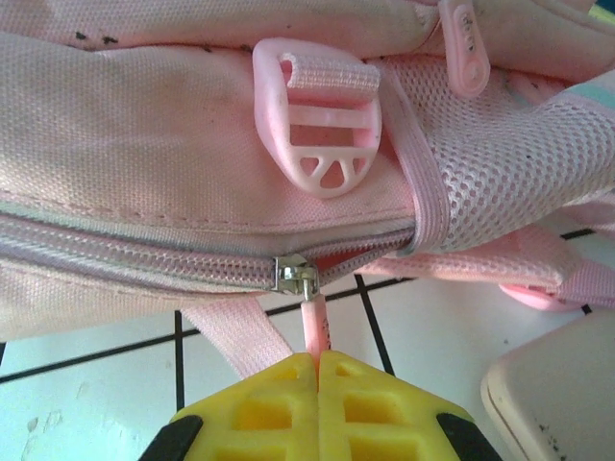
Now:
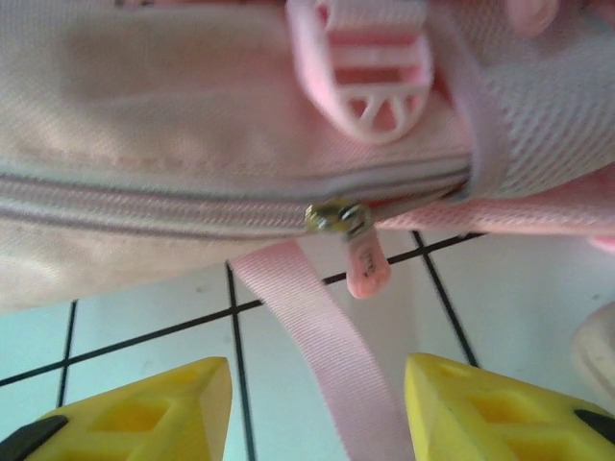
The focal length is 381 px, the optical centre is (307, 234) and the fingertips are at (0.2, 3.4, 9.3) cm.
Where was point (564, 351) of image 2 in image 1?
[477, 391]
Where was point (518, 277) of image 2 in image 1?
[442, 319]
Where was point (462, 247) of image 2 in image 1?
[396, 289]
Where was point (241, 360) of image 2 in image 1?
[181, 384]
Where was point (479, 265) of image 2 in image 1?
[409, 307]
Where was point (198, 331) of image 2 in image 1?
[140, 355]
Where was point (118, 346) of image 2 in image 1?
[54, 366]
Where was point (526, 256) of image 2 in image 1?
[450, 301]
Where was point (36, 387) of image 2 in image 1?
out of view
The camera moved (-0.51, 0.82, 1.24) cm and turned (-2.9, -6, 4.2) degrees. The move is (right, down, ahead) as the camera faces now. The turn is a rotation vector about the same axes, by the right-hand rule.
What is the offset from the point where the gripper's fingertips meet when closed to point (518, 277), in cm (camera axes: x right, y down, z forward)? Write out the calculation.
Same point in image 1: (442, 319)
Lens distortion: small
With the camera's turn undone = (442, 319) rotated by (2.9, 6, -4.2) degrees = (493, 290)
Disparity in x = 493 - 518 = -25 px
Pixels from centre = 493 - 307 = 186 px
Depth = (focal length * move right - pixels from centre * move ahead) / disparity = (381 * (-0.51) - 186 * 1.24) / (-25) = (-194.31 - 230.64) / (-25) = -424.95 / (-25) = 17.0 cm
Right of the camera = (x - centre x) * depth / focal length = (518 - 307) * 17.0 / 381 = 9.4 cm
Down from the camera = (y - centre y) * depth / focal length = (277 - 234) * 17.0 / 381 = 1.9 cm
Offset = (right, down, depth) - fingertips = (9.4, 1.9, 17.0) - (0.2, 3.4, 9.3) = (9.2, -1.5, 7.7) cm
Between the fingers? no
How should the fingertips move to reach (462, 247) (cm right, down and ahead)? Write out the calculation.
Same point in image 1: (396, 289)
Lens distortion: small
With the camera's turn undone = (396, 289) rotated by (2.9, 6, -4.2) degrees = (442, 263)
Disparity in x = 442 - 462 = -20 px
Pixels from centre = 442 - 307 = 135 px
Depth = (focal length * move right - pixels from centre * move ahead) / disparity = (381 * (-0.51) - 135 * 1.24) / (-20) = (-194.31 - 167.4) / (-20) = -361.71 / (-20) = 18.1 cm
Right of the camera = (x - centre x) * depth / focal length = (462 - 307) * 18.1 / 381 = 7.4 cm
Down from the camera = (y - centre y) * depth / focal length = (247 - 234) * 18.1 / 381 = 0.6 cm
Offset = (right, down, depth) - fingertips = (7.4, 0.6, 18.1) - (0.2, 3.4, 9.3) = (7.2, -2.8, 8.8) cm
Between the fingers? no
